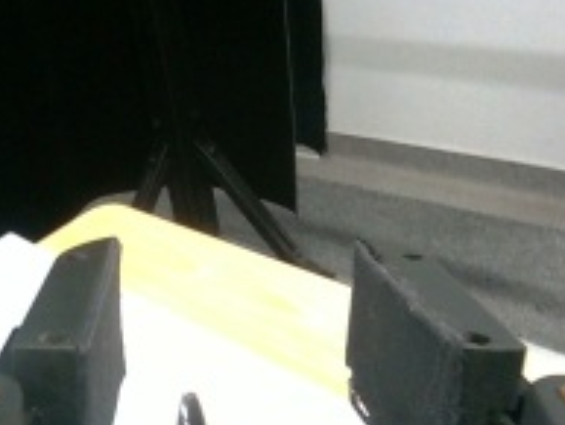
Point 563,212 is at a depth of 1.55 m.
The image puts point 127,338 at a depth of 0.37 m.
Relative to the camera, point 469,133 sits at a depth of 1.63 m.
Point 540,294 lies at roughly 1.33 m from the camera.
